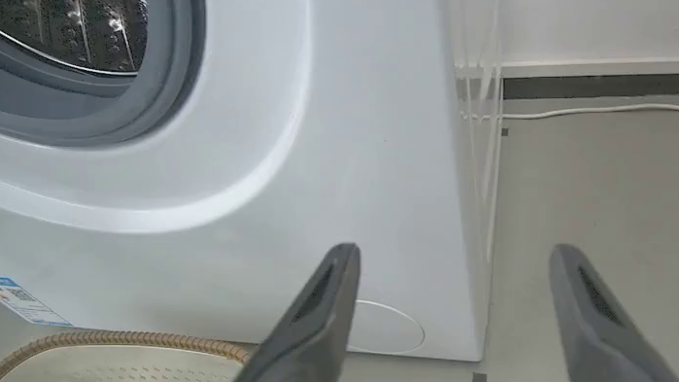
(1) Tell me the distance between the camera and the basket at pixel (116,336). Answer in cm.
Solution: 48.1 cm
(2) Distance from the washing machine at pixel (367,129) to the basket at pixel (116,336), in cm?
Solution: 33.7 cm
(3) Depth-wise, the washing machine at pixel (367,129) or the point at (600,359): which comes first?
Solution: The point at (600,359)
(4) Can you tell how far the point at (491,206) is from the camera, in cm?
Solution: 56.9 cm
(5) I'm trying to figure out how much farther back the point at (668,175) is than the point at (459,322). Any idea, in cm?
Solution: 19.3 cm
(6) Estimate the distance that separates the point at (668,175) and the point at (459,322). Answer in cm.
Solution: 44.4 cm
